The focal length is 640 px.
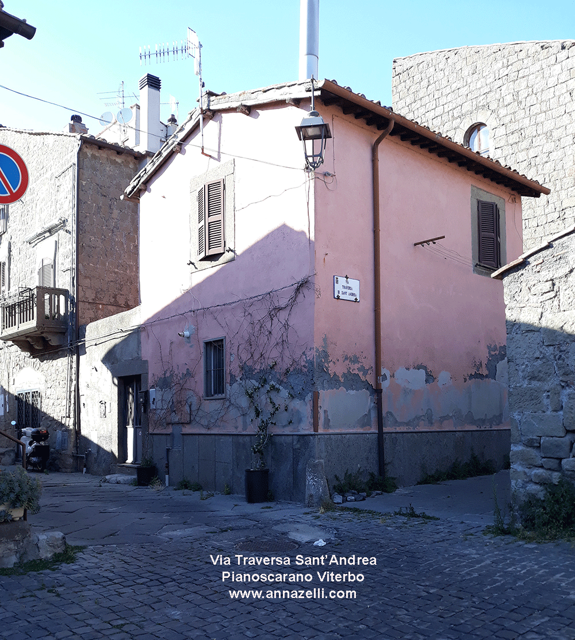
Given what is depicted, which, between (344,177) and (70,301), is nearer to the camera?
(344,177)

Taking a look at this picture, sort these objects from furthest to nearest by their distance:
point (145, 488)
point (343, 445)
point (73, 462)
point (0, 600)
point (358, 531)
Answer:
point (73, 462), point (145, 488), point (343, 445), point (358, 531), point (0, 600)

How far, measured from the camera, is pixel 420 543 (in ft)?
20.1

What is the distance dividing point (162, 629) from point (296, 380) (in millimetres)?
5264

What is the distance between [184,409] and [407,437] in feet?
12.9

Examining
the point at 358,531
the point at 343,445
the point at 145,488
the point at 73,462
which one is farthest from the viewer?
the point at 73,462

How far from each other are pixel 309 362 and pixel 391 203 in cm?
325

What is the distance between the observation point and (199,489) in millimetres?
10727

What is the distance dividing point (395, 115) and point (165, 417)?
660cm

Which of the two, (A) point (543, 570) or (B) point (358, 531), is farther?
(B) point (358, 531)

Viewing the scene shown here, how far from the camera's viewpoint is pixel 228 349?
34.2 feet

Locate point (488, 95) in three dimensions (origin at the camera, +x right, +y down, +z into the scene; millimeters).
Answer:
(5132, -5734, 16344)

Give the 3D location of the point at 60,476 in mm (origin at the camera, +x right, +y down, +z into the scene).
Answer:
(-5069, 3493, 14266)

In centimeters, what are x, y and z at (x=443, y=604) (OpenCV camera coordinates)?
(106, 193, 433)

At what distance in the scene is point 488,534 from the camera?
6387 mm

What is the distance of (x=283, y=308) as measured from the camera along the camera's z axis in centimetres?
943

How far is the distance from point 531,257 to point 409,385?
4.21m

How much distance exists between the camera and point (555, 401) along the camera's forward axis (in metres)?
6.08

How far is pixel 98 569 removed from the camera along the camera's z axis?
18.1 ft

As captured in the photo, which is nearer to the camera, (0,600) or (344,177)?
(0,600)

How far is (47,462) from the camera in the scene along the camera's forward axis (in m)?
15.9

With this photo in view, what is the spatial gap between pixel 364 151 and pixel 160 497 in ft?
20.8

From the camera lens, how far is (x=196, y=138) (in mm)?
11680
